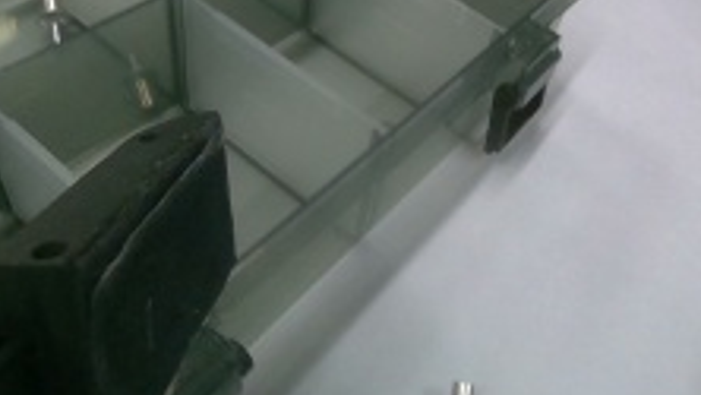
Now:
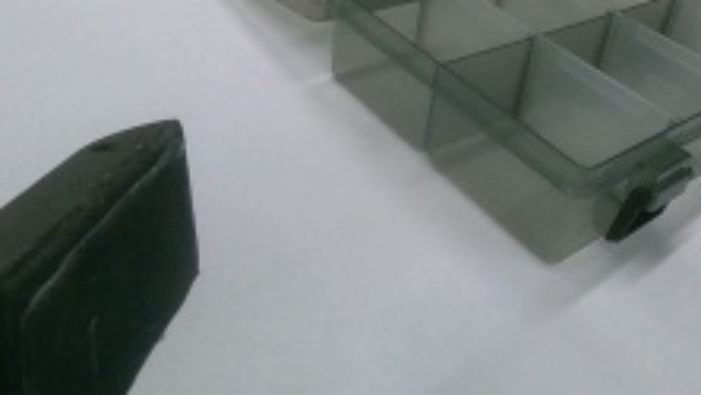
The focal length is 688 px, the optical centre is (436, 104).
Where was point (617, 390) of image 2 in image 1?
out of view
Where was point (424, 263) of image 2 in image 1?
out of view
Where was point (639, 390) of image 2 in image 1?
out of view
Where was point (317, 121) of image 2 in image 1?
out of view
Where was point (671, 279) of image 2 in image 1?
out of view
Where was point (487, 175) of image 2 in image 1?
out of view
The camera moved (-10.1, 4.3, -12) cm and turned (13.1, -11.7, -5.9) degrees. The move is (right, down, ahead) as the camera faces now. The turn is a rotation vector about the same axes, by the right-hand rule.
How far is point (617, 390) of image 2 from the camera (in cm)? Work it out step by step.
In image 1: out of view, so can't triangulate
Depth ≈ 18.3 cm
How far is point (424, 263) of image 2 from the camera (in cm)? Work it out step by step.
In image 1: out of view, so can't triangulate
Depth ≈ 20.9 cm
